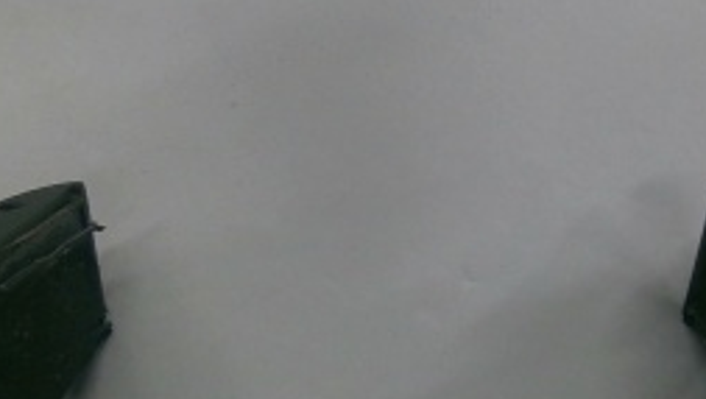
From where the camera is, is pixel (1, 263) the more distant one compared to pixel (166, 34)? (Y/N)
N

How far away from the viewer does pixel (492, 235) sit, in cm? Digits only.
10.4

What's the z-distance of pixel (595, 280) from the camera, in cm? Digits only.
10.1

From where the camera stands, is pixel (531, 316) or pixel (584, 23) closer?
pixel (531, 316)

